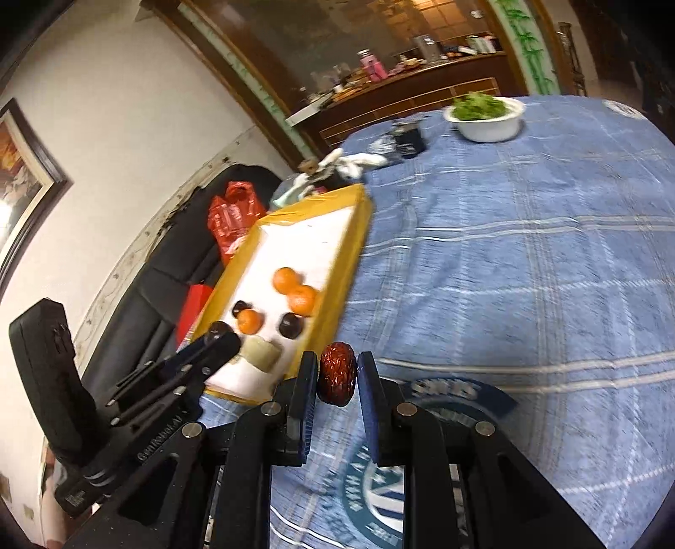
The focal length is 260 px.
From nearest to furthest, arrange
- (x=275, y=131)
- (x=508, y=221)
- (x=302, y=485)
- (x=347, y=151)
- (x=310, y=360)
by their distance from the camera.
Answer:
(x=310, y=360), (x=302, y=485), (x=508, y=221), (x=347, y=151), (x=275, y=131)

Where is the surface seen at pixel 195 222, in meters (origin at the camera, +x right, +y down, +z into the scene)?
(-0.727, -0.363, 1.199)

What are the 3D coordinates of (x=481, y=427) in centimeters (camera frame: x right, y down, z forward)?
(4.8, 4.4, 6.6)

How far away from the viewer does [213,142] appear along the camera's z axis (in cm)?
138.7

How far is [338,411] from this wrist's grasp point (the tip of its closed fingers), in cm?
9.4

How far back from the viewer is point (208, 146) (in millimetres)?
1360

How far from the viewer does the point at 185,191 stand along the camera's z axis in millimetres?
1286

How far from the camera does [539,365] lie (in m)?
0.135

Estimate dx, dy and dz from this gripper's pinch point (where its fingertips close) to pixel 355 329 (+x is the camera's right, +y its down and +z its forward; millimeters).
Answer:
(21, 0, 123)

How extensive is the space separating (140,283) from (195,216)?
46.0 cm

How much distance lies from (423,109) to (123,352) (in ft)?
5.775

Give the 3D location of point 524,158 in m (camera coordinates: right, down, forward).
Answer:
(0.271, -0.188, 0.257)

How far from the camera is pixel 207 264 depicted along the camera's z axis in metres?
1.175

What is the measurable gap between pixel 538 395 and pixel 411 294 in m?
0.148

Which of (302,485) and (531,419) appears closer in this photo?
(531,419)

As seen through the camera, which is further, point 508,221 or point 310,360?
point 508,221

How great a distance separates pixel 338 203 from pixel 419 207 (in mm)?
141

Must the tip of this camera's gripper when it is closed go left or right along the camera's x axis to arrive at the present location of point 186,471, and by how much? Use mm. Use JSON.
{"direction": "left", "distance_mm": 39}

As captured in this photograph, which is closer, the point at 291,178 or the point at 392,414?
the point at 392,414

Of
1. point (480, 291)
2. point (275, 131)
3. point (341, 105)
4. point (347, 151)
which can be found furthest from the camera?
point (275, 131)

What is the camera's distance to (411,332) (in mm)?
211

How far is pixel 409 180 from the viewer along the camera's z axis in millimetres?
369

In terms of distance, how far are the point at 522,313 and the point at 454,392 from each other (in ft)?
0.274

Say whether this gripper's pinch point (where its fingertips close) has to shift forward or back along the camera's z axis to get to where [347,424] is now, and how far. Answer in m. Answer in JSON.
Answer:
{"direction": "forward", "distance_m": 0.058}

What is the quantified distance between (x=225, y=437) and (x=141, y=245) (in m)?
1.483

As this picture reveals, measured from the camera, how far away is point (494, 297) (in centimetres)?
18.8

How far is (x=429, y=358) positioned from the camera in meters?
0.191
